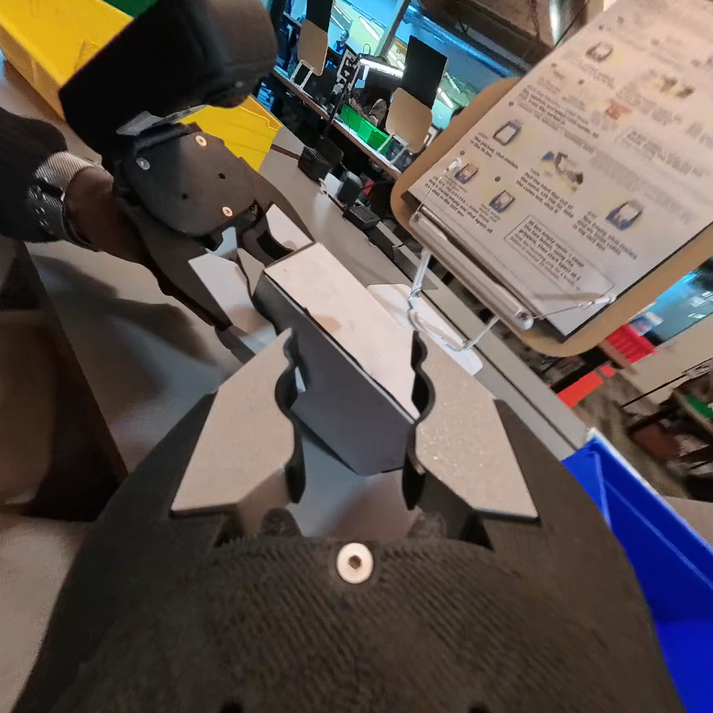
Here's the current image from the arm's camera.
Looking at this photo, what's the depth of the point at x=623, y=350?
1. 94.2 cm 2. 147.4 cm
2
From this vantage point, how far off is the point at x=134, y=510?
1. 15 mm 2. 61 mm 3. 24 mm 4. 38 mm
2
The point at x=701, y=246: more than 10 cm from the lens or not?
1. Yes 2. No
1
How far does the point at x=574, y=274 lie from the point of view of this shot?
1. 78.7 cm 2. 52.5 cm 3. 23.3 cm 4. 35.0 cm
4
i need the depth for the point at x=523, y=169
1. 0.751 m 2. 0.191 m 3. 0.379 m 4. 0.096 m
3
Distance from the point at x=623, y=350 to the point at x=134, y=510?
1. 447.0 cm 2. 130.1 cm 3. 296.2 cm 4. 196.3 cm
4
